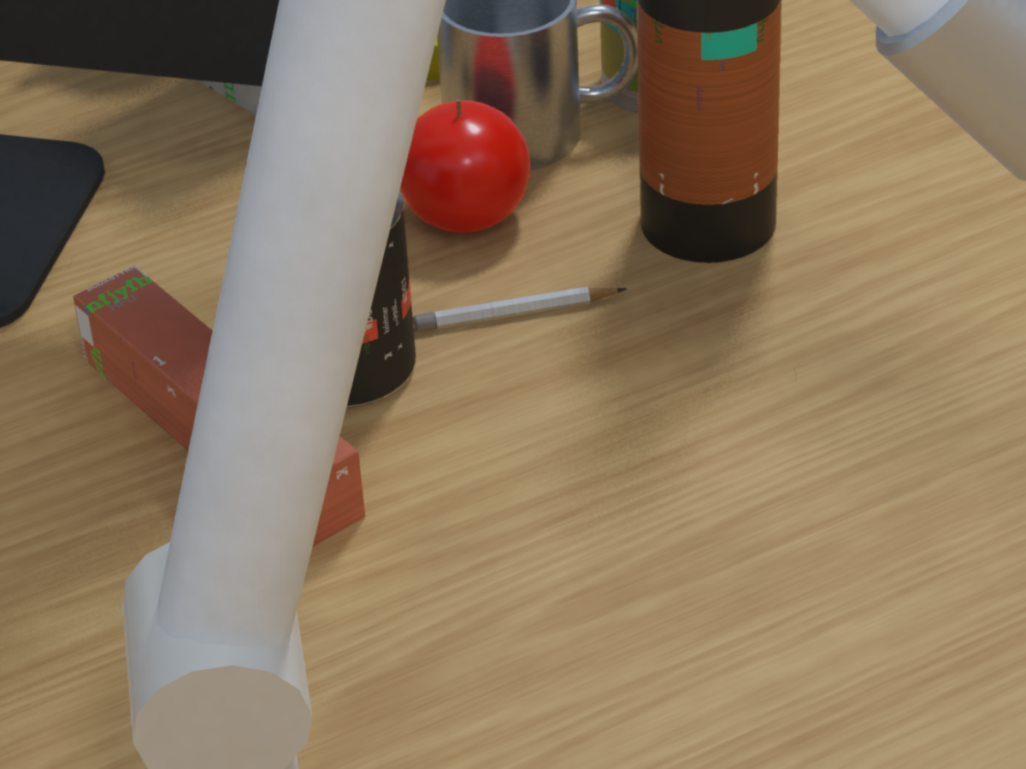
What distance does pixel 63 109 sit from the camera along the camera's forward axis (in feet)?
5.43

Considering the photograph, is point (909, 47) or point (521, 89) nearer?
point (909, 47)

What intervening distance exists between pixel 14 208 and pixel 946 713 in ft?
2.05

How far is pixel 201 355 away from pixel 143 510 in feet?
0.28

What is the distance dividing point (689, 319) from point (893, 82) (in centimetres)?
25.5

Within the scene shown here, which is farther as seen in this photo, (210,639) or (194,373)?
(194,373)

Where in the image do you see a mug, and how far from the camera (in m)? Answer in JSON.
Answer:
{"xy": [528, 65], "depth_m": 1.542}

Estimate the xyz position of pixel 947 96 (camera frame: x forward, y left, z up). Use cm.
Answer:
(99.3, -15.7, 10.4)

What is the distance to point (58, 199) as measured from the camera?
157.0 cm

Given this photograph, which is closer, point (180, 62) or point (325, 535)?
point (325, 535)

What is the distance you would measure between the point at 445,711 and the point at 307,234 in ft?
1.30

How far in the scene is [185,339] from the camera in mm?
1412

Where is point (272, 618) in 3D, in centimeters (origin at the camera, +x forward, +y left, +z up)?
(104.6, 9.1, -8.9)

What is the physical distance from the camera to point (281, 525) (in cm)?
101.4

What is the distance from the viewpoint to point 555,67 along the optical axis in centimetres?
155.3

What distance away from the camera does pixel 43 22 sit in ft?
4.76

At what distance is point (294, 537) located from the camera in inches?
40.29

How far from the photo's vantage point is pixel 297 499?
1009mm
